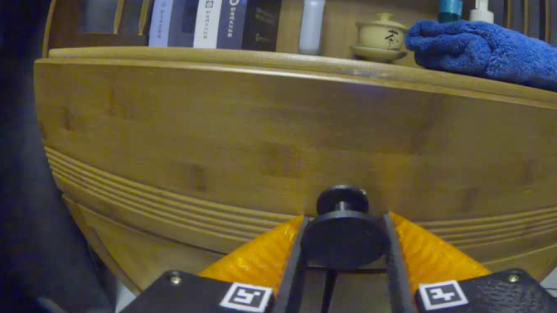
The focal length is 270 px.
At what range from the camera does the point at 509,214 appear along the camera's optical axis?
0.126 m

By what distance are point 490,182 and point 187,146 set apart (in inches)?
6.67

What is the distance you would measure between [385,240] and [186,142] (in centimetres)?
11.2

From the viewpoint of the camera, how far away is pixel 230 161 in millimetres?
140

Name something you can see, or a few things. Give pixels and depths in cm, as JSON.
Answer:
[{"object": "drawer", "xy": [326, 138], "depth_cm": 12.4}, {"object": "counter", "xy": [276, 60], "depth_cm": 12.3}, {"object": "saucer", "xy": [378, 54], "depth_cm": 33.0}, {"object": "small white bottle", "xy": [312, 18], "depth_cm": 32.9}, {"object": "folded blue towel", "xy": [500, 53], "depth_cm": 13.2}]

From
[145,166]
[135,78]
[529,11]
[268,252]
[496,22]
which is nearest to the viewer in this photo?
[268,252]

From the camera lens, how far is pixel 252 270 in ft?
0.313

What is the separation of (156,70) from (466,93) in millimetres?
161

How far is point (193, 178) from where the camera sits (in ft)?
0.492

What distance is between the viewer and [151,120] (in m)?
0.140

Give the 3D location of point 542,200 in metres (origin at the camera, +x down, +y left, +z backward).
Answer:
(0.047, -0.175, -0.119)

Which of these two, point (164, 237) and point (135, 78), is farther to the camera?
point (164, 237)

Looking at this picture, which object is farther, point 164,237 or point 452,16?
point 452,16

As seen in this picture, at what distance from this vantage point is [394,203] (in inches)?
5.24

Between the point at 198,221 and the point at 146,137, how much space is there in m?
0.064

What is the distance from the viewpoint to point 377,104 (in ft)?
0.369

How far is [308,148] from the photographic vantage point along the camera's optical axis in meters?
0.128

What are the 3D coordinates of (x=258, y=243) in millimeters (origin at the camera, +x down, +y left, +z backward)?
(45, 11, -116)
